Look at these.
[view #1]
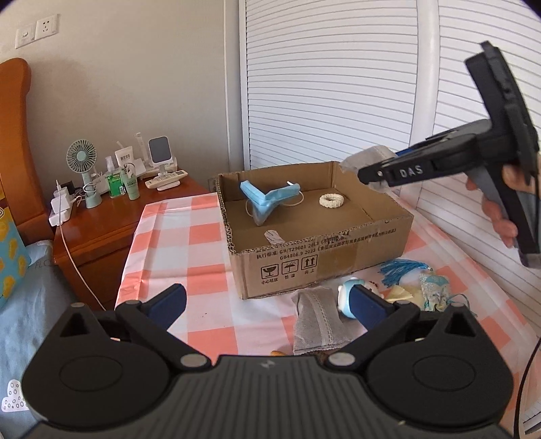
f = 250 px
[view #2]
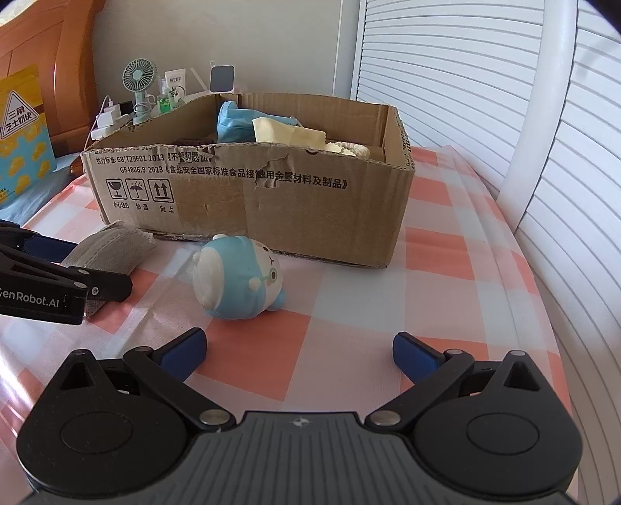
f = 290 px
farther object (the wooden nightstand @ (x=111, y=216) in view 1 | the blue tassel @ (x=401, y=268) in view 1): wooden nightstand
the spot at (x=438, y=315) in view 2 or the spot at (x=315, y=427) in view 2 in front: spot at (x=315, y=427) in view 2
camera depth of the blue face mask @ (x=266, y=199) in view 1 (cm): 39.0
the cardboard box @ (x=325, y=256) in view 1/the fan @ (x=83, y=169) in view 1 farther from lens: fan
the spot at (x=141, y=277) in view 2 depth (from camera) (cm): 18.5
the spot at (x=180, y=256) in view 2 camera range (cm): 20.2
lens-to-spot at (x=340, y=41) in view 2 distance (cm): 74.5
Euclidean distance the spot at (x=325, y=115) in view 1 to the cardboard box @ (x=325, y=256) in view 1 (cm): 54.7
